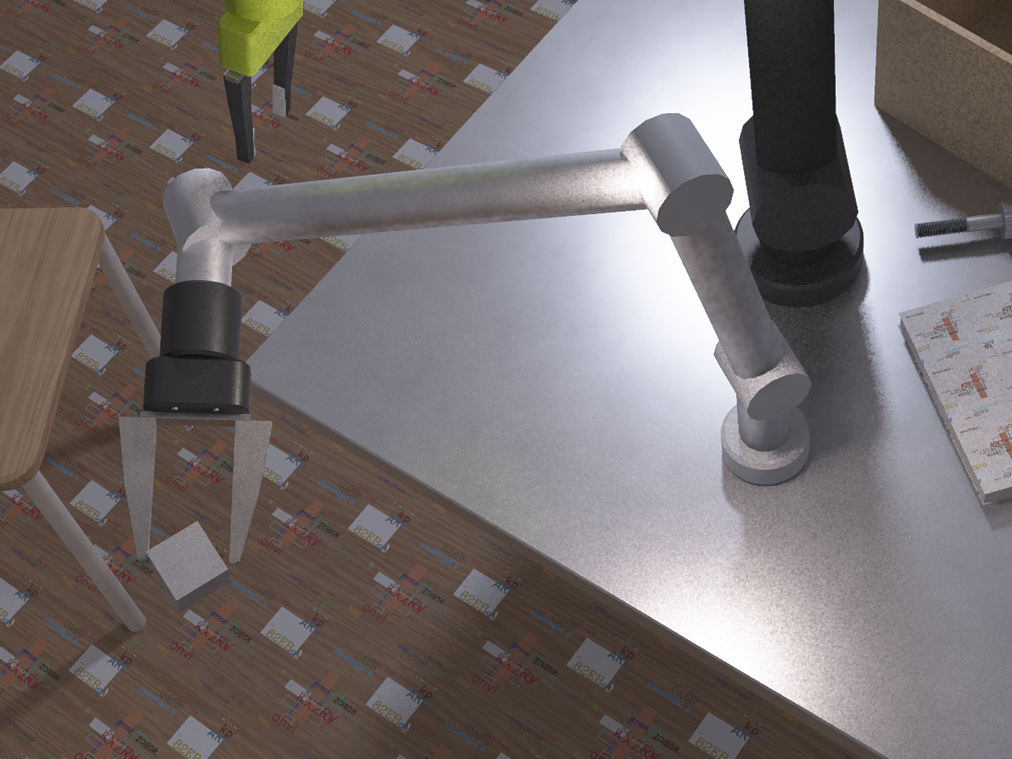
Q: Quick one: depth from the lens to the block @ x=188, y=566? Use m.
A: 1.39m
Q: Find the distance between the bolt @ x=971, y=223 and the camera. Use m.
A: 1.71m
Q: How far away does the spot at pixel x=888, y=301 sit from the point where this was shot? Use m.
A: 1.71m
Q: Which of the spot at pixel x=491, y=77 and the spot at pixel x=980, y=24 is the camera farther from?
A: the spot at pixel x=491, y=77
